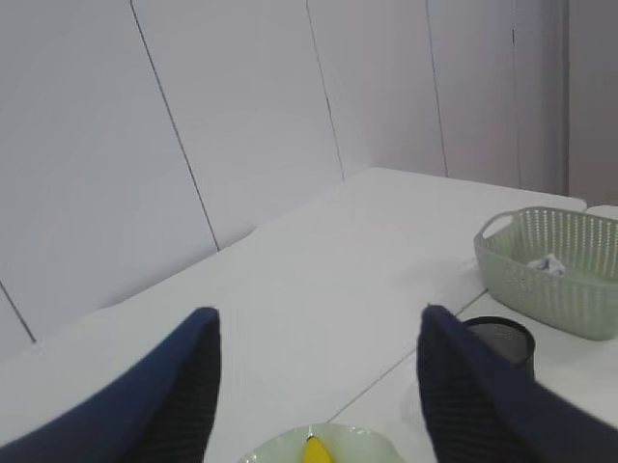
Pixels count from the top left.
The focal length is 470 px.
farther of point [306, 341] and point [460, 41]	Point [460, 41].
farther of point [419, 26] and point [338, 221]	Point [419, 26].
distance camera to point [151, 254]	39.8 in.
